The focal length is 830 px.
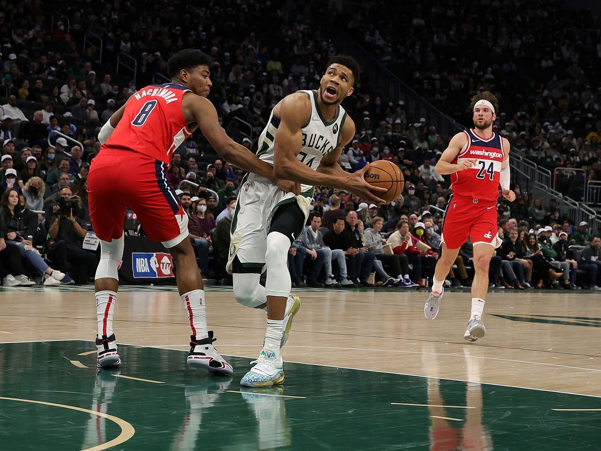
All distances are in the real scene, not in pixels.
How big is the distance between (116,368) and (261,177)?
5.14ft

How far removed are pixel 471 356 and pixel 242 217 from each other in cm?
219

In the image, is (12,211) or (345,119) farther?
(12,211)

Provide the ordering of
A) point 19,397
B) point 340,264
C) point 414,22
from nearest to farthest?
point 19,397
point 340,264
point 414,22

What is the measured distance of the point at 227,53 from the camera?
24.7m

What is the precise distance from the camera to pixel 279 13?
2904cm

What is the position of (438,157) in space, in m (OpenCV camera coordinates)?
(4.22, -2.07, 25.22)

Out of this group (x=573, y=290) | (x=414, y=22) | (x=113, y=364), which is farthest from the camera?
(x=414, y=22)

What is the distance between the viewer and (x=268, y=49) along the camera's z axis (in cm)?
2671

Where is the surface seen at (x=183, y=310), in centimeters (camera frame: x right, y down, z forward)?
(-135, 98, 950)

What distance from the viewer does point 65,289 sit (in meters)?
12.5

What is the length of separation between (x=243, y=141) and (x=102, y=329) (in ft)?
51.5

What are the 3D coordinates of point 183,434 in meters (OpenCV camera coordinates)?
(-0.49, 0.88, 3.47)

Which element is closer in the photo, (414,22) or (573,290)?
(573,290)

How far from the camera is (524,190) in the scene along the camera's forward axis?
25417mm

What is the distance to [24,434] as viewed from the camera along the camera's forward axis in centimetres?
338

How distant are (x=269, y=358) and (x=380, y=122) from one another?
859 inches

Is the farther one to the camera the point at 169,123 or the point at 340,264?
the point at 340,264

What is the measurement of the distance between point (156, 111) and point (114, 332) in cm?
257

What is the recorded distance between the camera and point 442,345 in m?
7.15

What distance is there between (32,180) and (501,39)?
24.3 m

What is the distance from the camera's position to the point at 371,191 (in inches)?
192

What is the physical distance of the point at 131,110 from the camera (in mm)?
5485
